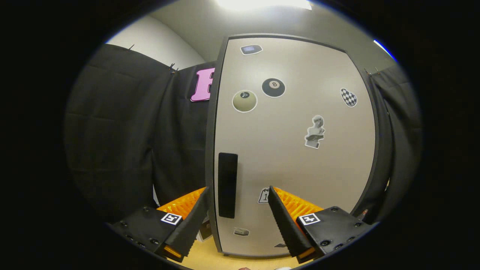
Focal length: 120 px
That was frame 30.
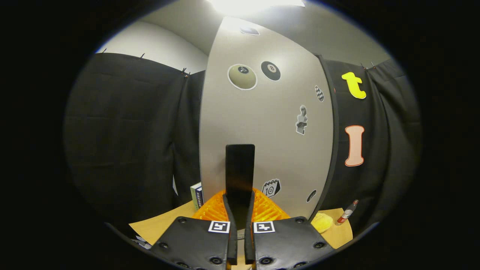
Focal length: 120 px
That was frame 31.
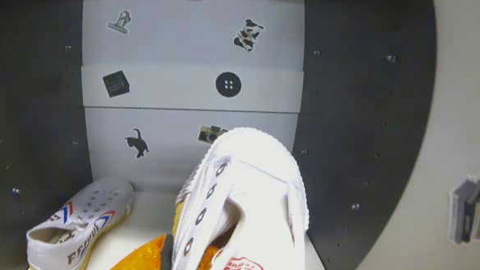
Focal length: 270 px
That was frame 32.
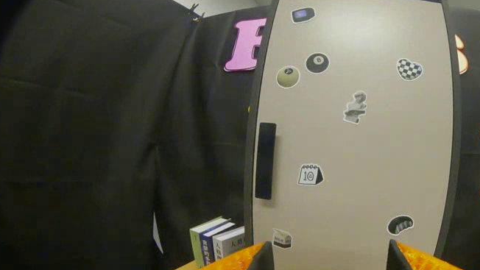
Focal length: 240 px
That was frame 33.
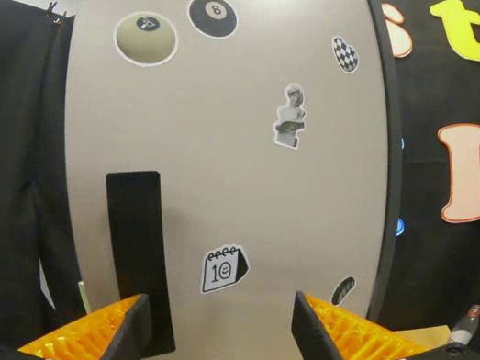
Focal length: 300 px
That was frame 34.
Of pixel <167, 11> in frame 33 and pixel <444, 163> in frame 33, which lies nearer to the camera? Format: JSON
{"answer": "pixel <444, 163> in frame 33"}
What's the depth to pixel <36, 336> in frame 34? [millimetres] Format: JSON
{"answer_mm": 780}
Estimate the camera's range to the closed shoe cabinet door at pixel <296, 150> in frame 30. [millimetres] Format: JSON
{"answer_mm": 195}
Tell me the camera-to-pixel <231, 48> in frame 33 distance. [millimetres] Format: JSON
{"answer_mm": 1101}
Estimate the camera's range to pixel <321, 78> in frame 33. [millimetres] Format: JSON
{"answer_mm": 399}
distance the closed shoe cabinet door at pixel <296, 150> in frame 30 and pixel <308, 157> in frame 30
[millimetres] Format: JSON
{"answer_mm": 27}
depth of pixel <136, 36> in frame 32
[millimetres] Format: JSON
{"answer_mm": 351}
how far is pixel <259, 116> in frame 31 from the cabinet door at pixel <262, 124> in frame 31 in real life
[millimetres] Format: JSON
{"answer_mm": 13}
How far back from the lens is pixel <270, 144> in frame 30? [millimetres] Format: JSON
{"answer_mm": 204}
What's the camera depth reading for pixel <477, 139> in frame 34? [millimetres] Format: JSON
{"answer_mm": 668}
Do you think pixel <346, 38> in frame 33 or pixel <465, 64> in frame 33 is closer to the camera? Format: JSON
{"answer": "pixel <346, 38> in frame 33"}
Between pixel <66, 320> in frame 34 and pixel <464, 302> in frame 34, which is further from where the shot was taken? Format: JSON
{"answer": "pixel <66, 320> in frame 34"}
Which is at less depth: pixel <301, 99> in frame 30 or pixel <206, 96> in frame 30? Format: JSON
{"answer": "pixel <301, 99> in frame 30"}
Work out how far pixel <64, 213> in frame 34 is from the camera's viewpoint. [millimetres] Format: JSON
{"answer_mm": 882}
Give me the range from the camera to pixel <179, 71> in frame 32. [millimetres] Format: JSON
{"answer_mm": 378}
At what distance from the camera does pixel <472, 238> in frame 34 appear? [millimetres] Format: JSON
{"answer_mm": 686}
